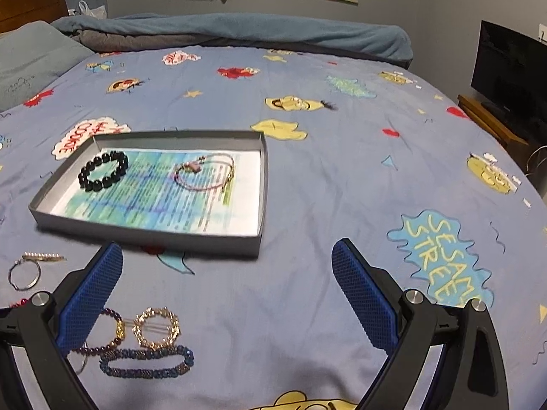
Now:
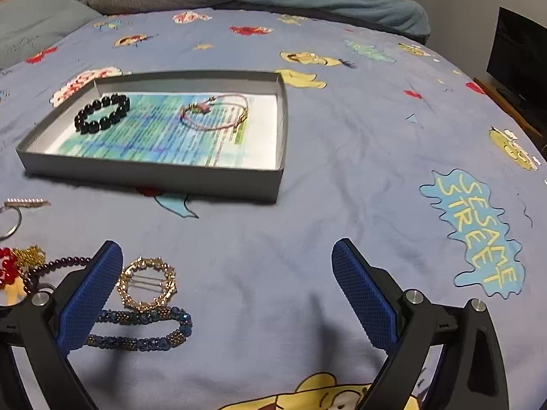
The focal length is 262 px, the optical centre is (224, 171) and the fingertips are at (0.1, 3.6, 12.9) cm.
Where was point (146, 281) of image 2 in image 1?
[156, 326]
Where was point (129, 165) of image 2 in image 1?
[133, 230]
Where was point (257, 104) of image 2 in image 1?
[242, 161]
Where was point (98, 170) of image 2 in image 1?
[105, 231]
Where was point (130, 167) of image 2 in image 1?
[134, 231]
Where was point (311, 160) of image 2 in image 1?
[289, 216]
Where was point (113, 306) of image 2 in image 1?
[131, 345]
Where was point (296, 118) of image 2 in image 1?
[277, 175]
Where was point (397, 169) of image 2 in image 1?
[367, 218]
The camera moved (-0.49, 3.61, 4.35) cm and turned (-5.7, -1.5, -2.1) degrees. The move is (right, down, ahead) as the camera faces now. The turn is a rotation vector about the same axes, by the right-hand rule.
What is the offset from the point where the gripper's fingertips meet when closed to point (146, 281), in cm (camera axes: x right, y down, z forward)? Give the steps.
Match in image 1: (156, 326)
Lens distortion: too large to triangulate
Estimated depth ~ 15.5 cm
Right of the camera ~ -5.1 cm
Down from the camera ~ 7.1 cm
From the fingertips = (right, down, depth) - fingertips = (-5.1, 7.1, 15.5) - (0.1, 3.6, 12.9) = (-5.2, 3.5, 2.6) cm
Between the fingers? no
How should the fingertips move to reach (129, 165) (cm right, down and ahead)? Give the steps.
Match in image 1: (133, 230)
Lens distortion: too large to triangulate
Estimated depth ~ 20.7 cm
Right of the camera ~ -7.8 cm
Down from the camera ~ -0.5 cm
From the fingertips = (right, down, depth) - fingertips = (-7.8, -0.5, 20.7) - (0.1, 3.6, 12.9) = (-7.9, -4.1, 7.8) cm
Between the fingers? no
